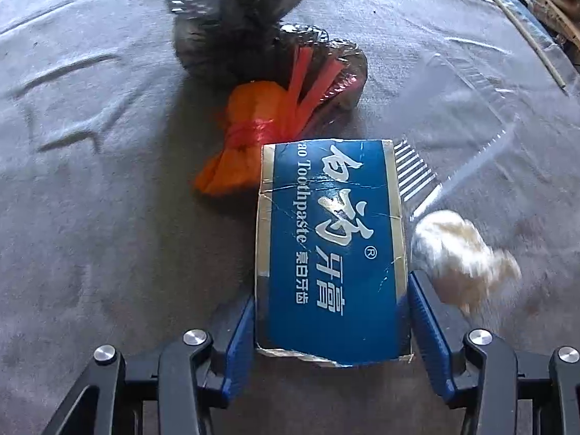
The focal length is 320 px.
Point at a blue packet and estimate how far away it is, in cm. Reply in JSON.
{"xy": [330, 248], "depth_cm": 10.6}
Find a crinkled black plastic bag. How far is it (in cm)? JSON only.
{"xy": [230, 7], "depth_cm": 13.0}
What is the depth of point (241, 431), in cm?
11.0
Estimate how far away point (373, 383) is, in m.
0.135
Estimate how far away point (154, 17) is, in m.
0.192
